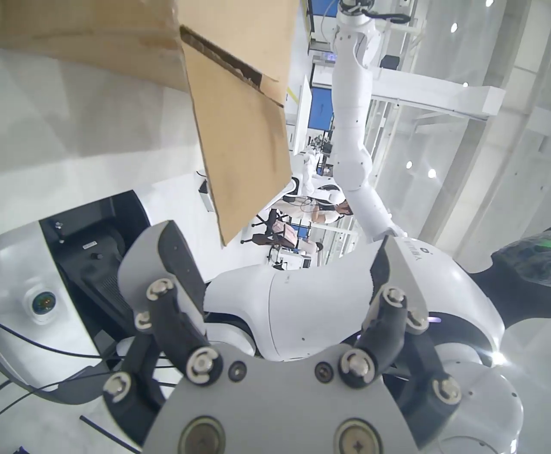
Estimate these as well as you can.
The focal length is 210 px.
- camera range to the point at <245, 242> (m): 2.94
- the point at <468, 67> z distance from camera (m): 3.76
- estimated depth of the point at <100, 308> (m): 0.60
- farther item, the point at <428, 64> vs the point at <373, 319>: point at <428, 64>
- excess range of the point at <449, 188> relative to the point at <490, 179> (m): 0.70
